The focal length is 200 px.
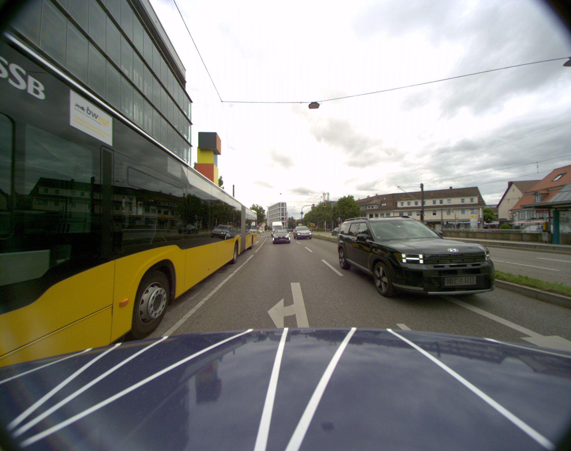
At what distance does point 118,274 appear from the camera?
2270 millimetres

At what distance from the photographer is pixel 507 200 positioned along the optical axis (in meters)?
54.2

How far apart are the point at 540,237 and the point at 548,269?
48.5ft

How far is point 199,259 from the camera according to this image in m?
4.59

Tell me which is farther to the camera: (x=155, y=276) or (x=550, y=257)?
(x=550, y=257)

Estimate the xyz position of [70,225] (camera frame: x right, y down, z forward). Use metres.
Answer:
(-1.89, -0.02, 1.76)

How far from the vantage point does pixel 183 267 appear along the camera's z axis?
386cm

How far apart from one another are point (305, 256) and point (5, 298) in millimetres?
10601

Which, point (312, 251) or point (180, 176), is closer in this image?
point (180, 176)

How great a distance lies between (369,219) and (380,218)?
3.48m

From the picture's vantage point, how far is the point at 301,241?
2202 cm

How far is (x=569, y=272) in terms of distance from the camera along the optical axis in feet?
22.6

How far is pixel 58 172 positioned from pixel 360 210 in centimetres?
6498

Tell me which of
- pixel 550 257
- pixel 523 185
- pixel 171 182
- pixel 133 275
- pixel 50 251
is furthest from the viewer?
pixel 523 185

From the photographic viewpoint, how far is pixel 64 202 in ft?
5.71

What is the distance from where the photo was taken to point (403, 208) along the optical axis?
57.7m

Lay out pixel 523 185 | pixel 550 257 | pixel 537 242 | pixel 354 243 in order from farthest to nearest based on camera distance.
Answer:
pixel 523 185
pixel 537 242
pixel 550 257
pixel 354 243

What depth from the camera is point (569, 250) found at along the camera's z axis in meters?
13.0

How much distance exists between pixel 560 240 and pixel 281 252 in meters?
21.1

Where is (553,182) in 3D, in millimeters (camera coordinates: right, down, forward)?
(43473, -7393, 32680)

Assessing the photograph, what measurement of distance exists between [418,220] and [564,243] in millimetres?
44384

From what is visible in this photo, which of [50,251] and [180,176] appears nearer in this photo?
[50,251]

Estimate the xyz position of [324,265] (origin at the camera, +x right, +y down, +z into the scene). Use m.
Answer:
(1.62, 1.60, 8.53)
